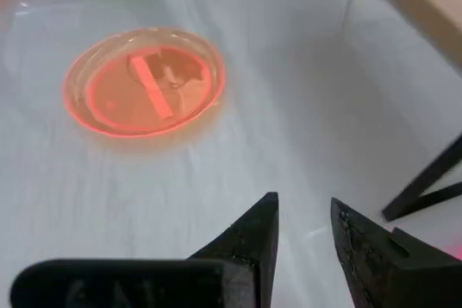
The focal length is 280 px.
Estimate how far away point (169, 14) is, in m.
0.345
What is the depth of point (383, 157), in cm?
26.2
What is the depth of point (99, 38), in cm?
31.6
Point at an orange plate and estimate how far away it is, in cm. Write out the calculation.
Position in the image: (145, 81)
Edge pixels: (64, 82), (224, 82)
Apparent span = 224 - 64 = 160 px
Real span ~ 16.1 cm
Distance from the camera = focal length * real span / apparent span = 280 * 16.1 / 160 = 28.2 cm
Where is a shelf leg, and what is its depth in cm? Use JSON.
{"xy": [452, 155], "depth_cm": 14.8}
